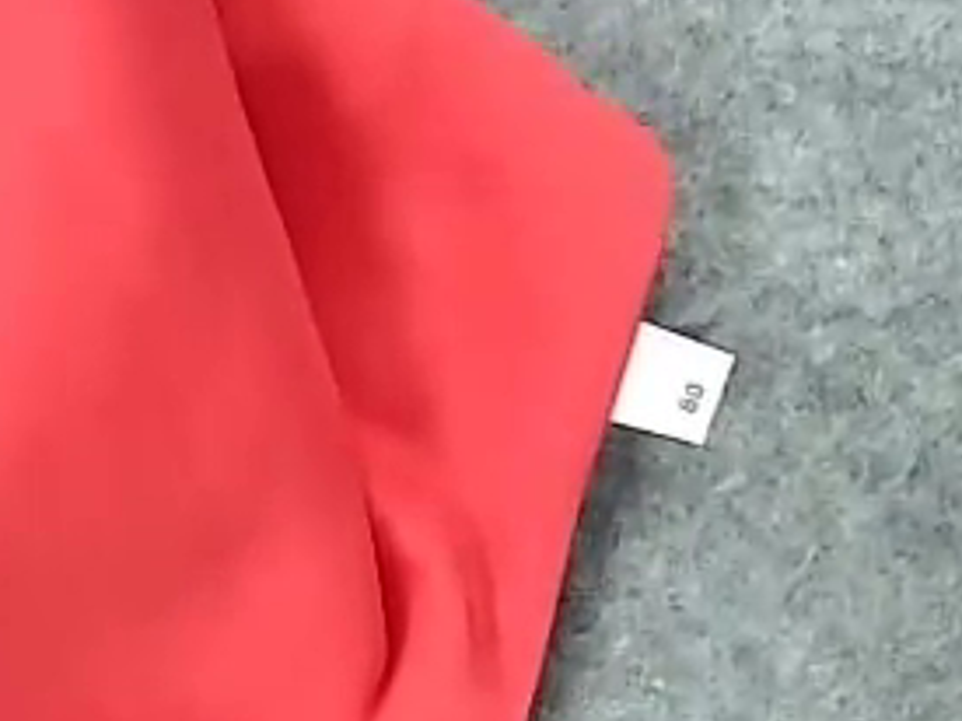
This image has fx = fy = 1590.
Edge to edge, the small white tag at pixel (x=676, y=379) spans 1.5 cm.
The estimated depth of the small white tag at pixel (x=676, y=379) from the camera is 23.3 cm.
